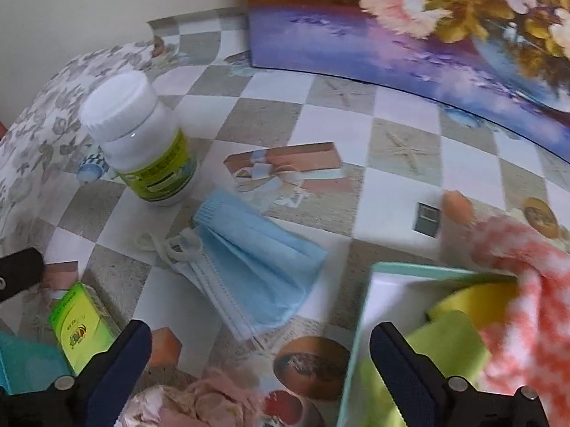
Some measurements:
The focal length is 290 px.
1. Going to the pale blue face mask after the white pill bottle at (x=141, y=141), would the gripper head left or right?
Right
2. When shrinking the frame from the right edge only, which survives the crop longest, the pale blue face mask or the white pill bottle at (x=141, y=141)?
The white pill bottle
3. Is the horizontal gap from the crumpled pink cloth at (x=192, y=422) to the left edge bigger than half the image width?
No
